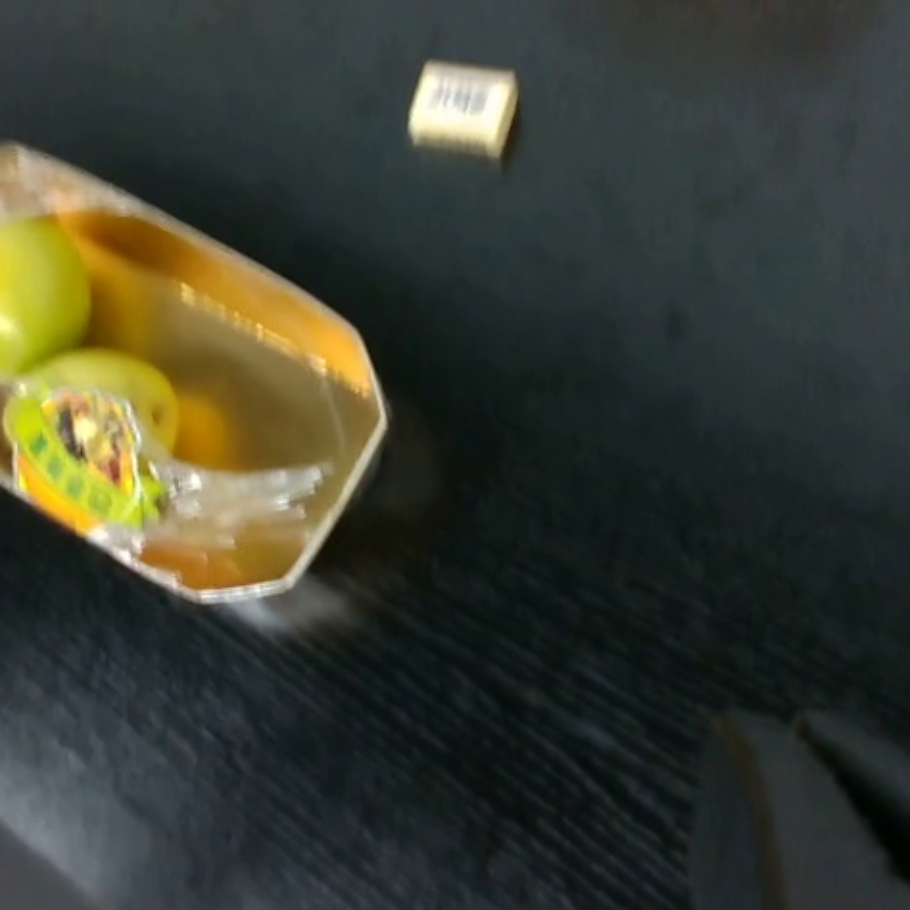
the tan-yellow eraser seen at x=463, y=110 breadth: 3.6 cm.
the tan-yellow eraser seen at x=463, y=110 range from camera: 41.2 cm.
